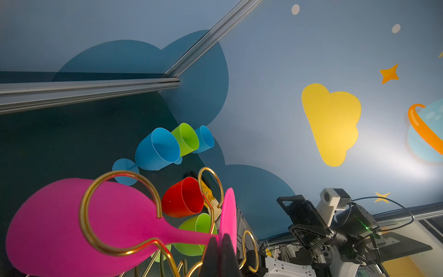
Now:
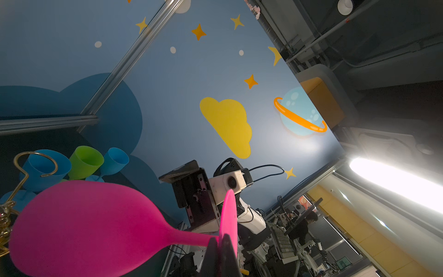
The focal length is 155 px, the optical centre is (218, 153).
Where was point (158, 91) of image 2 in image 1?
[256, 64]
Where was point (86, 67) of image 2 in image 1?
[195, 21]
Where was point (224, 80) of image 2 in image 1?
[351, 65]
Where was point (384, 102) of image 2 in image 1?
out of view
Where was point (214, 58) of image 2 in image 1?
[350, 30]
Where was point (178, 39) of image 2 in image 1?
out of view
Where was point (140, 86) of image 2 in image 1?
[237, 53]
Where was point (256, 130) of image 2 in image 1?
[364, 138]
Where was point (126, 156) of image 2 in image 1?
[212, 137]
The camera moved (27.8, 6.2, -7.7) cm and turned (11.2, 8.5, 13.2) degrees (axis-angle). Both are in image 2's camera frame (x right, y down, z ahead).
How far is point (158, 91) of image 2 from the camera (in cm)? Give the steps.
In image 1: (256, 64)
Lens distortion: small, but non-square pixels can throw off triangulation
Depth ≈ 74.8 cm
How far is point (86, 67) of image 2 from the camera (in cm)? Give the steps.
In image 1: (195, 21)
Lens distortion: small, but non-square pixels can throw off triangulation
Depth ≈ 57.8 cm
